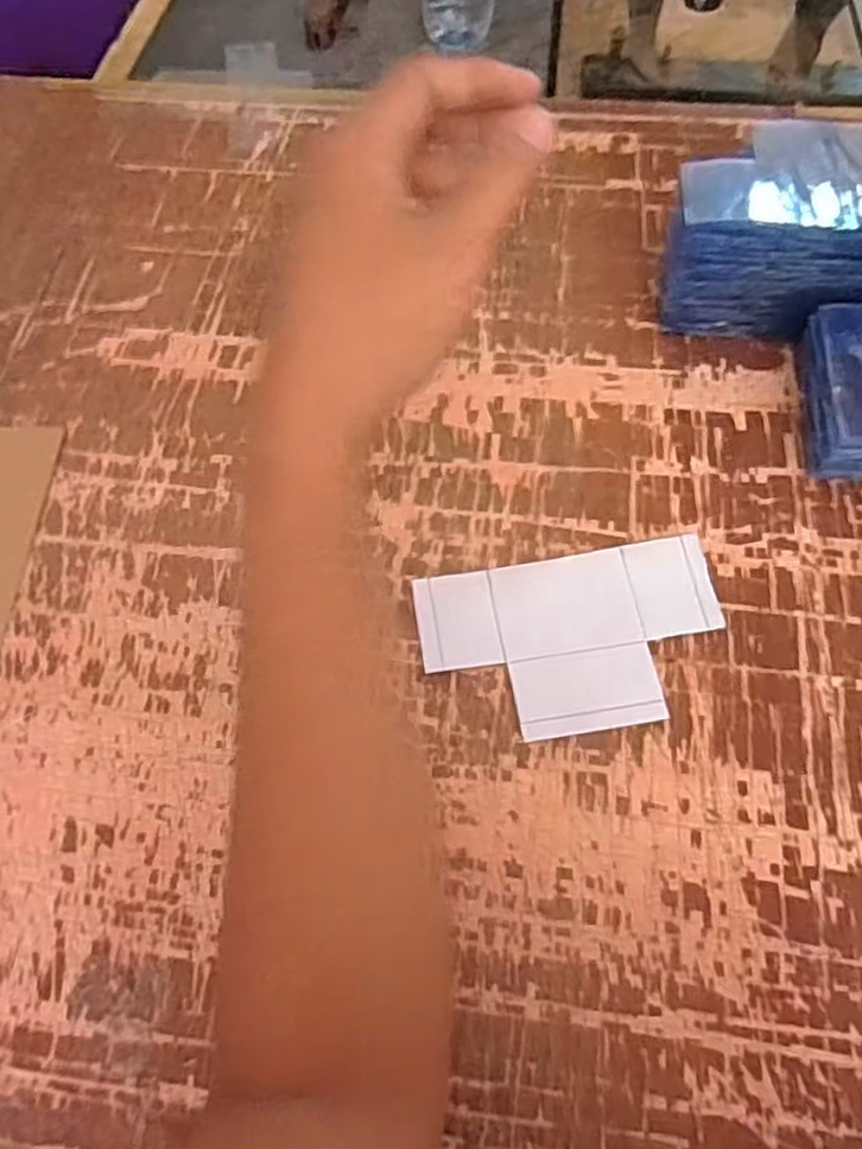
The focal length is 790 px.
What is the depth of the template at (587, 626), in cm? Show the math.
Opposite edges: (423, 670), (724, 618)
Actual span ≈ 17.4 cm
Span in the image = √((724 - 423)² + (670 - 618)²) = 305 px
Distance from the camera = focal length · actual span / span in the image = 790 · 17.4 / 305 = 45.1 cm
